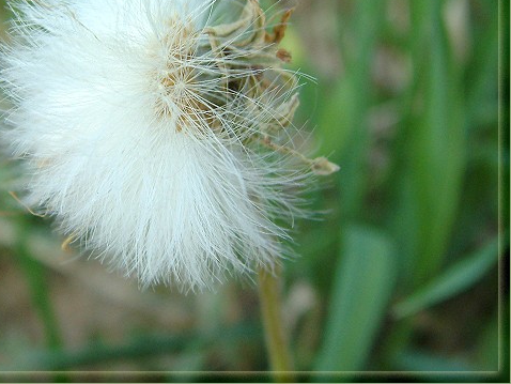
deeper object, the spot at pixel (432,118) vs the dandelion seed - the spot at pixel (432,118)
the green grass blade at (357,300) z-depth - 12 cm
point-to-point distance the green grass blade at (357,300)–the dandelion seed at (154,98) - 4 cm
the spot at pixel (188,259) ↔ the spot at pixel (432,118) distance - 5 cm
